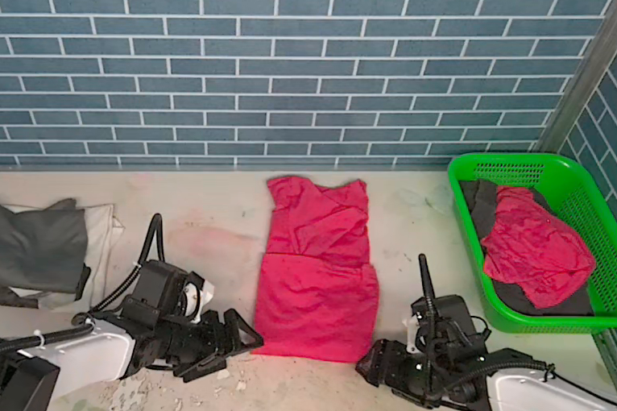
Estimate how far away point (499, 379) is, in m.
0.632
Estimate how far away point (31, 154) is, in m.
1.245
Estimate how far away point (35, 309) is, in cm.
101.0
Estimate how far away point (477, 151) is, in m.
1.226
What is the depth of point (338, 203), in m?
1.158
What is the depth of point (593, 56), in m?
1.048
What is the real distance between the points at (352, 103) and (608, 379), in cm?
63.8
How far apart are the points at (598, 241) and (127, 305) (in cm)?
83.1
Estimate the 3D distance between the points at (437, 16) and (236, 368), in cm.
68.2
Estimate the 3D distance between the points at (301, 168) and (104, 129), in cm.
41.9
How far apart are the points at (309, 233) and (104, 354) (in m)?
0.552
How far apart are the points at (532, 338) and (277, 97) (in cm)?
61.6
